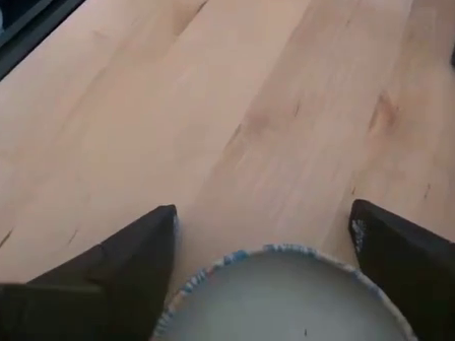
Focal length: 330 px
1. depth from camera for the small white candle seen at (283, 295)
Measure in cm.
Estimated at 6.9 centimeters.
